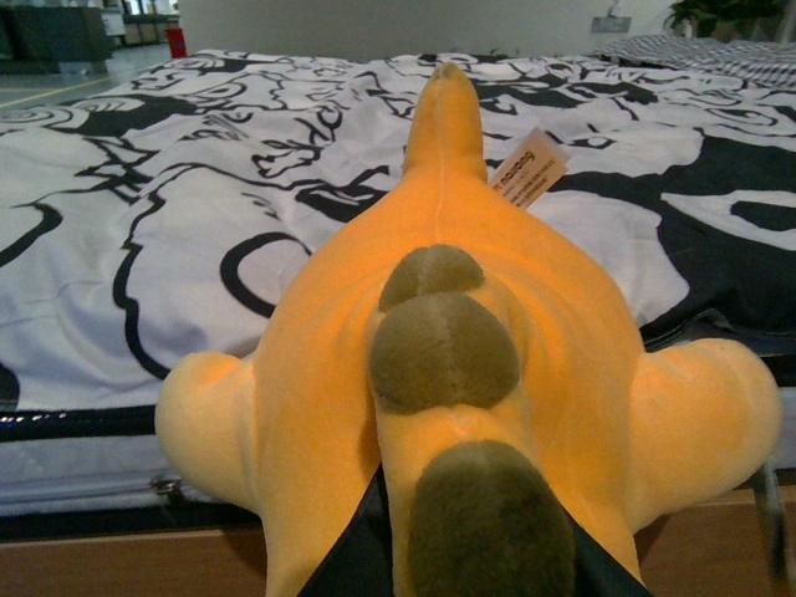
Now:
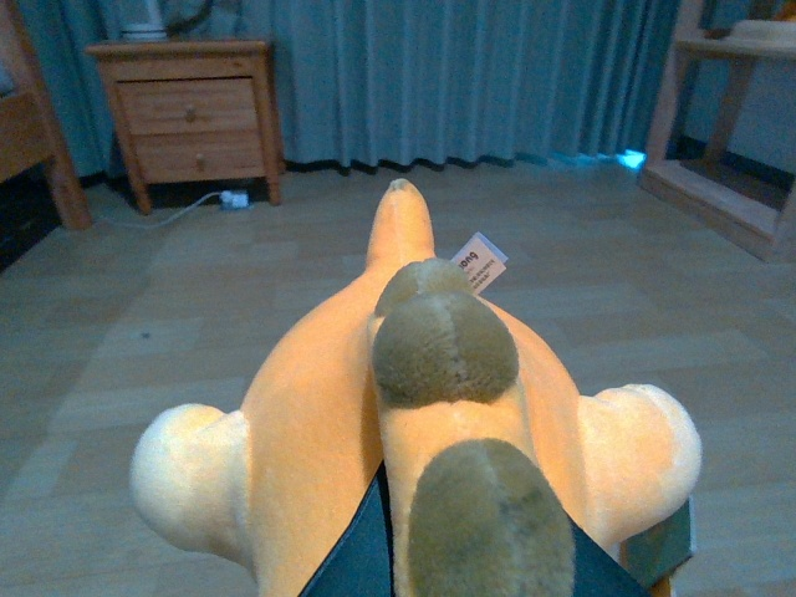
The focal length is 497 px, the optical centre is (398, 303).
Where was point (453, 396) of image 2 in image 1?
moved
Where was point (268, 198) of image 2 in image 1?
hidden
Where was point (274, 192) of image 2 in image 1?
hidden
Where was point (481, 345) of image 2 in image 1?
moved
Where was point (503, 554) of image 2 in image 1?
on the gripper
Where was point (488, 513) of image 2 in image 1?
on the gripper
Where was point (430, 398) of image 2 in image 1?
moved
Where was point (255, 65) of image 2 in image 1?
hidden
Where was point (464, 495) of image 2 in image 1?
on the gripper
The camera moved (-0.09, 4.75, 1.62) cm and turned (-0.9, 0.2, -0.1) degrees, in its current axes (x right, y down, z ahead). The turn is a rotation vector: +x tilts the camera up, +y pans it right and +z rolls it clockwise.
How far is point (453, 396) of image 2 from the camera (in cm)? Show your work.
In image 1: it moved, so can't triangulate
Estimated depth ≈ 7.5 cm
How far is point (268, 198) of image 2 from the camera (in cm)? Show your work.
In image 1: hidden, so can't triangulate
Estimated depth ≈ 173.4 cm
